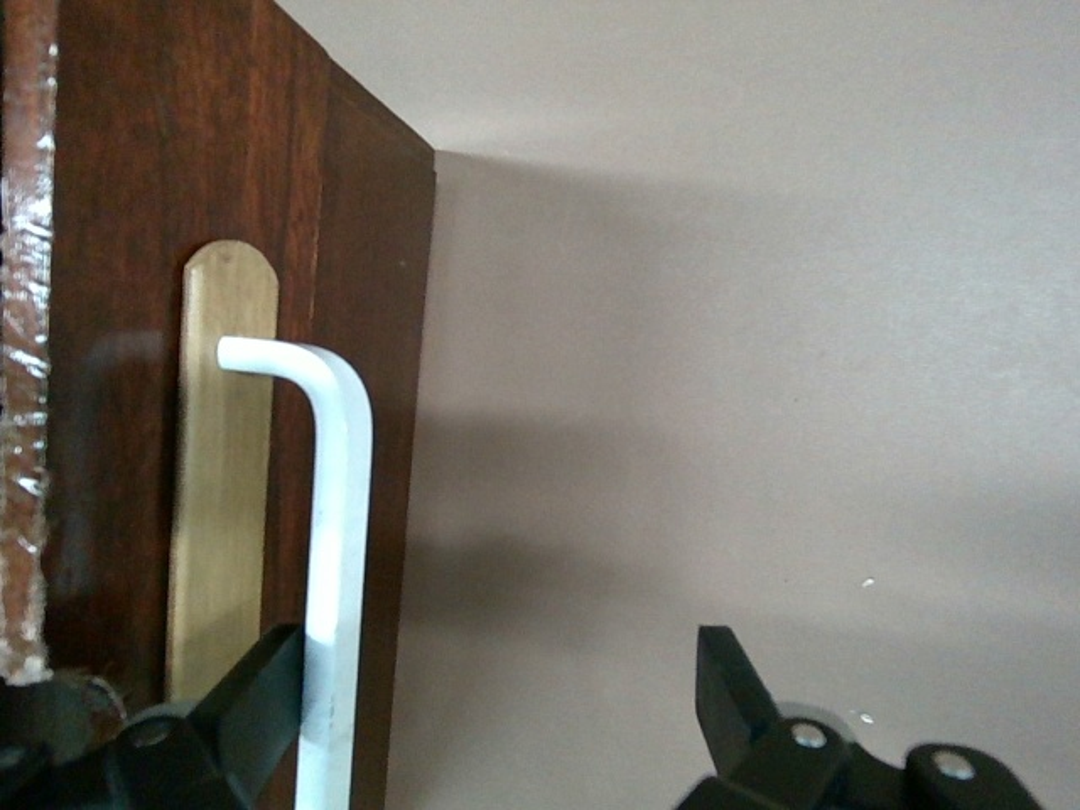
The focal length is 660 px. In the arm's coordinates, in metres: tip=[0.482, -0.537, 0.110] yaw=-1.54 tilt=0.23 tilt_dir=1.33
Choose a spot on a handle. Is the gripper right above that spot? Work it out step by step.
Handle: pixel (334, 392)
Going straight down, the gripper lands at: (585, 548)
Gap right in the picture ≈ -0.028 m
Gap up in the picture ≈ 0.068 m
Picture right, in the arm's axes = (cos(yaw), sin(yaw)) = (cos(-1.54), sin(-1.54)) = (0.031, -1.000)
Picture up, in the arm's axes = (-sin(yaw), cos(yaw)) = (1.000, 0.031)
Move = gap right * picture right + gap up * picture up = -0.028 * (0.031, -1.000) + 0.068 * (1.000, 0.031) = (0.067, 0.030) m
Target = tip + move = (0.482, -0.537) + (0.067, 0.030) = (0.549, -0.507) m
Distance to move = sqrt(0.067^2 + 0.030^2) = 0.073 m
Lined up (within 0.02 m)? 0.073 >= 0.02, so no
